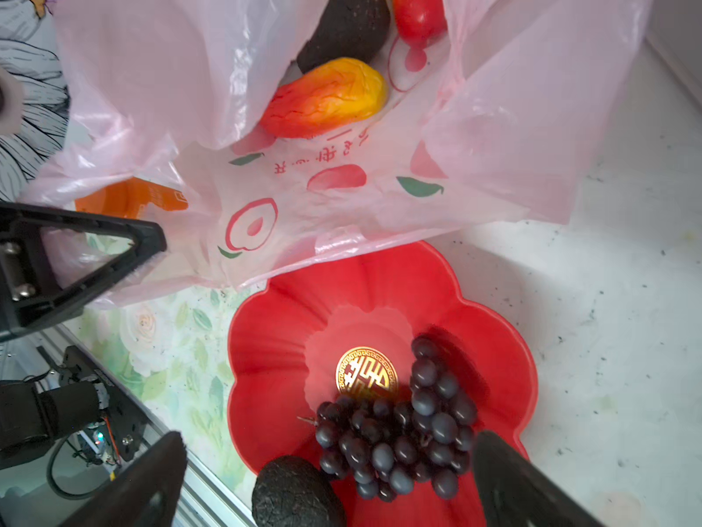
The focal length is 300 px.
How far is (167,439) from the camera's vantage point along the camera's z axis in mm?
80

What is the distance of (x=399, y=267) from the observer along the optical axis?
23.7 cm

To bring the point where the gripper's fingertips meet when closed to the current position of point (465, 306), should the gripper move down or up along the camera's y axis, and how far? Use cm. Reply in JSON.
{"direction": "up", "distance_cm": 2.8}

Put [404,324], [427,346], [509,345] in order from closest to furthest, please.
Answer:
[509,345], [427,346], [404,324]

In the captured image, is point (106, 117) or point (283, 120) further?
point (283, 120)

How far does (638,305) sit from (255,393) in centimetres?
30.7

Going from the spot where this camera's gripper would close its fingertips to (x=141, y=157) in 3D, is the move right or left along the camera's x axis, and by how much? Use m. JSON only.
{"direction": "left", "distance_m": 0.093}

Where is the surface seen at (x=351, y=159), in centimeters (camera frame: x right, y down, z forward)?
(-0.1, -9.1, 28.5)

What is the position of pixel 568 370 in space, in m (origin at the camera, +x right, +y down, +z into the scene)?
(0.158, 0.074, 0.226)

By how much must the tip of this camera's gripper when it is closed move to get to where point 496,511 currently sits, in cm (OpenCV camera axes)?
(4.9, 0.9, -1.0)

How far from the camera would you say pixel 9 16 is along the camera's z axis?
0.414 meters

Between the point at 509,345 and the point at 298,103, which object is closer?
the point at 509,345

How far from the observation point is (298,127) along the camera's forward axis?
27.6 centimetres

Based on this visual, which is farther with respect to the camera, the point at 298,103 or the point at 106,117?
the point at 298,103

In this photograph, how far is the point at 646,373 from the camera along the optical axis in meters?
0.212

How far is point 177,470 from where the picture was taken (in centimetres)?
8.2

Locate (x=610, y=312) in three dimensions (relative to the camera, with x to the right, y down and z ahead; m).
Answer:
(0.180, 0.032, 0.220)

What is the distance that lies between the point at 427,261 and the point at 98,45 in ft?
0.671

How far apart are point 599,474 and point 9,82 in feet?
1.445

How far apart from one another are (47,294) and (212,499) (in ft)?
1.039

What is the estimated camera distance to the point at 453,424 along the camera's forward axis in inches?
7.94

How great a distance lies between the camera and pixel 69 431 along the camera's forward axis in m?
0.333

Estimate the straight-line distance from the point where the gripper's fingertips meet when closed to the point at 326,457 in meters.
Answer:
0.161

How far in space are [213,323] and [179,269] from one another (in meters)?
0.170

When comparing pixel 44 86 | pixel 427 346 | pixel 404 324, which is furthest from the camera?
pixel 44 86

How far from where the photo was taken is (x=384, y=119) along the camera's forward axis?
27.9 centimetres

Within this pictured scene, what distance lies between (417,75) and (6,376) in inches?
32.90
